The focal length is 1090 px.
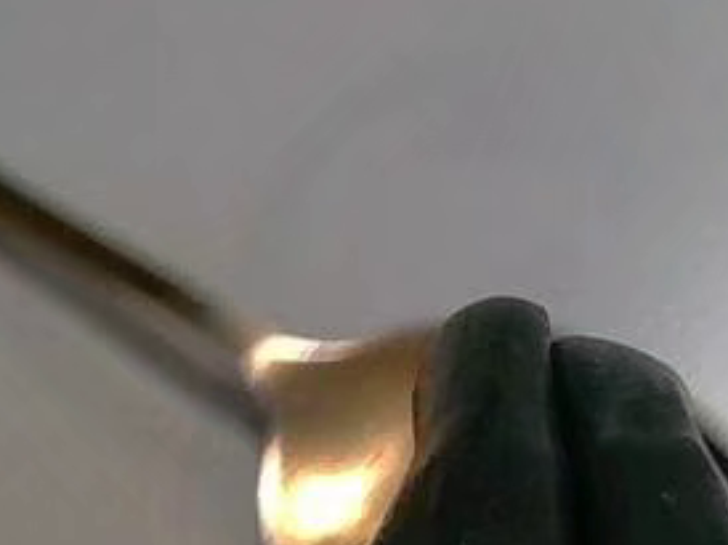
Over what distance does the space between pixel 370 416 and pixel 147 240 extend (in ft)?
0.151

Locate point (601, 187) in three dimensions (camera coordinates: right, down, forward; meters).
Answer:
(0.032, -0.011, 0.143)

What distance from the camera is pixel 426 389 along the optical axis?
0.097 meters

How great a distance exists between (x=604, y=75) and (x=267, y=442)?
7.1 cm

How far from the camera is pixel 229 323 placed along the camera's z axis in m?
0.146

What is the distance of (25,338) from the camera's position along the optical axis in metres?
0.152

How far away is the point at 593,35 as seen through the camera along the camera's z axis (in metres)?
0.158

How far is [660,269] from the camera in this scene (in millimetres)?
134

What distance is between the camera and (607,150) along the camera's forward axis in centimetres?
14.6

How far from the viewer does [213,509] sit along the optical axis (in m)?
0.130

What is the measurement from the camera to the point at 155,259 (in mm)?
154

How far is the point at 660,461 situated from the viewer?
7.0 centimetres

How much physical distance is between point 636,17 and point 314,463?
82 millimetres

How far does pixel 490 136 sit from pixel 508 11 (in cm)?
2.5

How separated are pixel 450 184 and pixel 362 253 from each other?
0.052ft

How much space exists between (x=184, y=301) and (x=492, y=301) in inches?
2.22

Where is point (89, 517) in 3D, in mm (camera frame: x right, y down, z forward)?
(-33, 30, 134)

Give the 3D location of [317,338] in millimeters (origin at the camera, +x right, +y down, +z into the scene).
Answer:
(-6, 9, 141)
